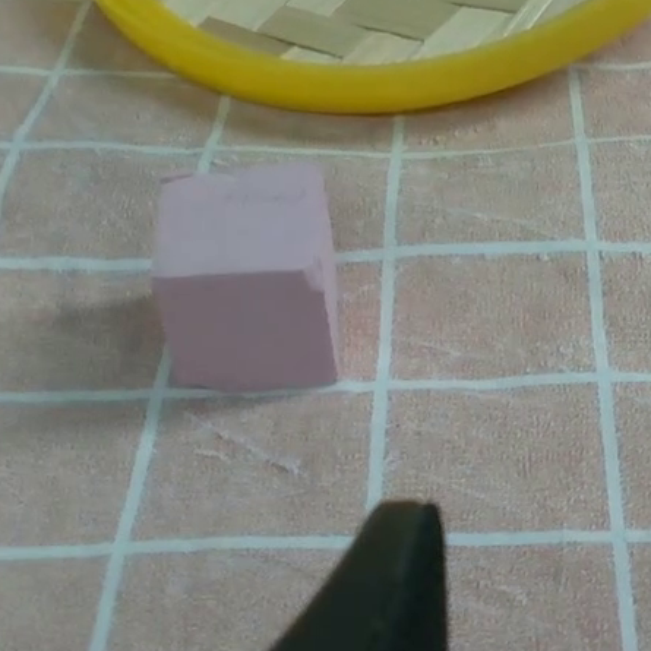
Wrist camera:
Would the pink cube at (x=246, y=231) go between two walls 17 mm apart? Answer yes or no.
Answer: no
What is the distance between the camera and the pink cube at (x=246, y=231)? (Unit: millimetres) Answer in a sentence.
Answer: The pink cube at (x=246, y=231) sits about 272 mm away.
